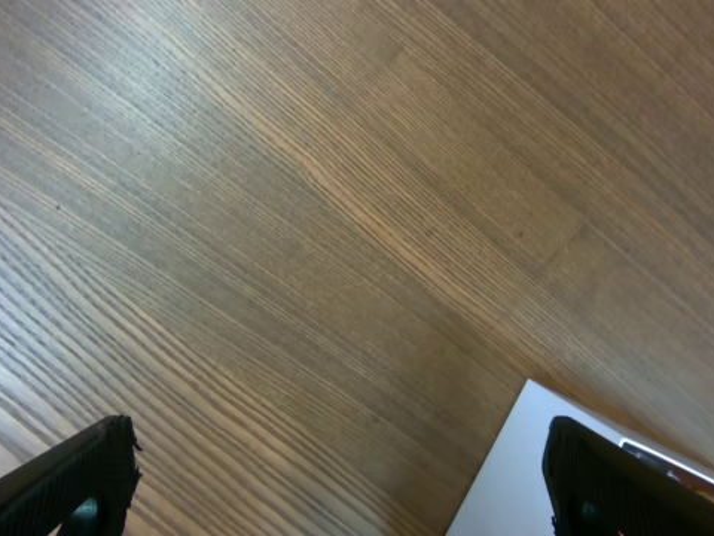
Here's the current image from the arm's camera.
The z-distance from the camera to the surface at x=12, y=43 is 258 millimeters.
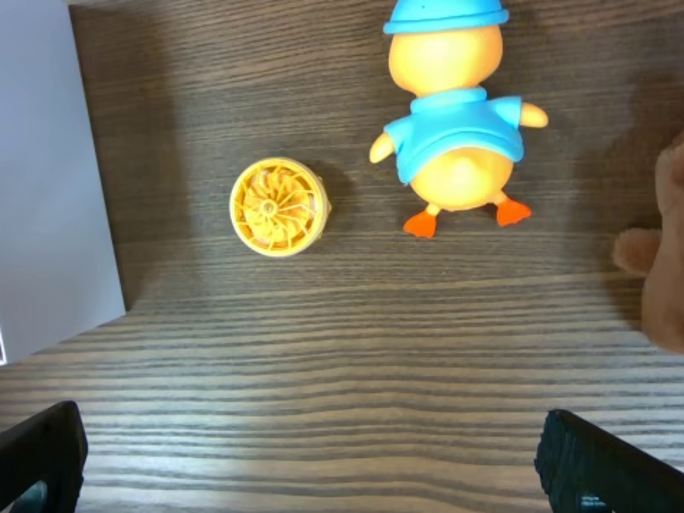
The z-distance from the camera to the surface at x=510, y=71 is 239 millimeters.
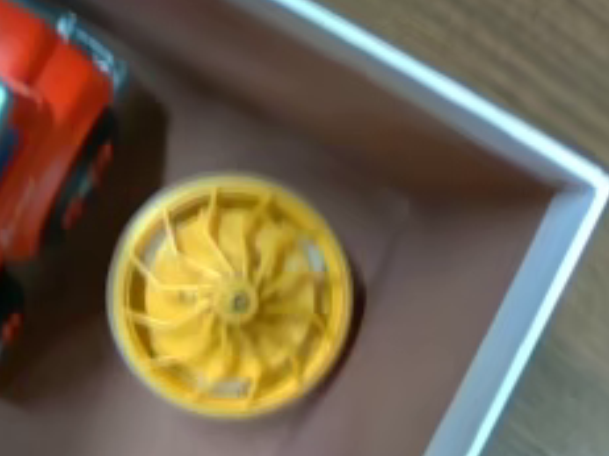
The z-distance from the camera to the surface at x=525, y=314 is 117 millimeters.
